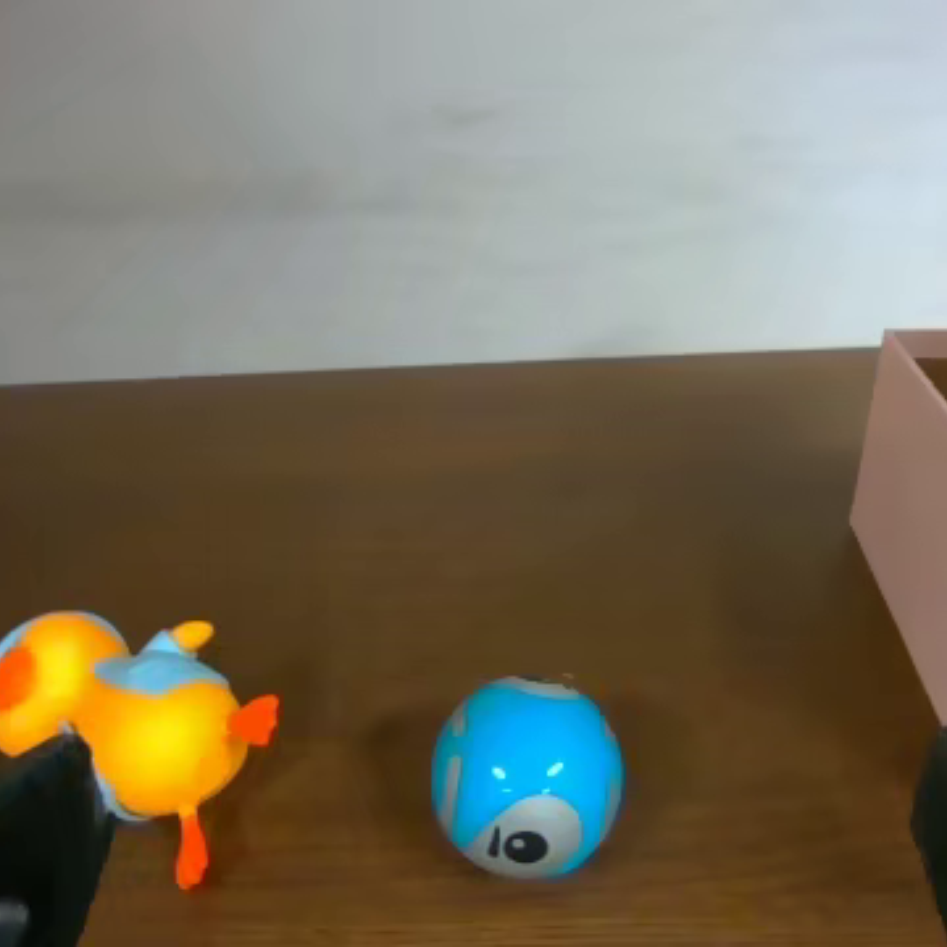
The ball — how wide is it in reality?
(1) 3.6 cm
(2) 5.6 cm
2

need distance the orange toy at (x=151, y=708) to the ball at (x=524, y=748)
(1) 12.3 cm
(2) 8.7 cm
1

